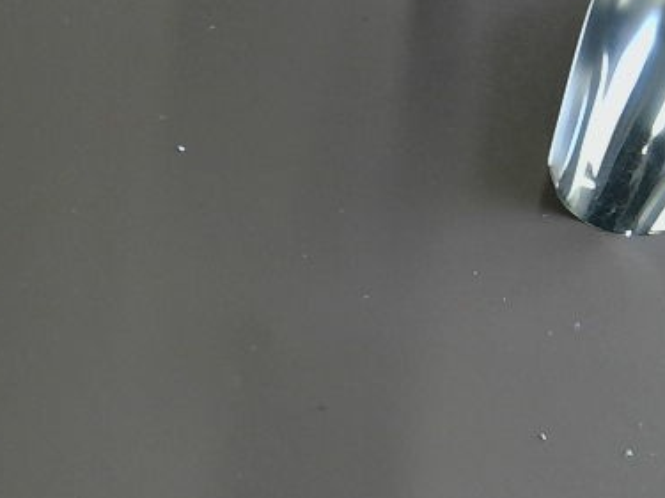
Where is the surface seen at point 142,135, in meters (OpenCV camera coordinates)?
(-0.096, -0.057, 0.423)

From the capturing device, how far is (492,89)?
39.9 cm

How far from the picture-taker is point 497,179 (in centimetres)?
39.4

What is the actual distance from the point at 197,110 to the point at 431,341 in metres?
0.165

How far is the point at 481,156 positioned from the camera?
1.300ft

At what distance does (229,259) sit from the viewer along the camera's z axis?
1.343ft

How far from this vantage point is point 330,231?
0.403 metres

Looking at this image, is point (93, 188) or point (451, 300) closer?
point (451, 300)

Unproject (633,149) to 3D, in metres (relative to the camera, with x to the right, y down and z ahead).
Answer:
(0.137, -0.045, 0.368)

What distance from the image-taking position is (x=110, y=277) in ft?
1.370

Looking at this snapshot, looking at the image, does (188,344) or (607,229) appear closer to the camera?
(607,229)

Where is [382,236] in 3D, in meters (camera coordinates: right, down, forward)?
(0.024, -0.006, 0.399)

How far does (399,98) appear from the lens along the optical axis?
0.405 m

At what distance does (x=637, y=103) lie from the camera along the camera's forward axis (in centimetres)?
36.7

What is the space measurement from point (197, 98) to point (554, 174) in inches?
7.12

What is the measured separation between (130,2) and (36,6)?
0.051 meters

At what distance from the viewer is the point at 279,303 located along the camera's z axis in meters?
0.403

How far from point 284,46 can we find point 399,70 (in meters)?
0.059

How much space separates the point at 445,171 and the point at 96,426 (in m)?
0.214

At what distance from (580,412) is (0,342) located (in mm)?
289
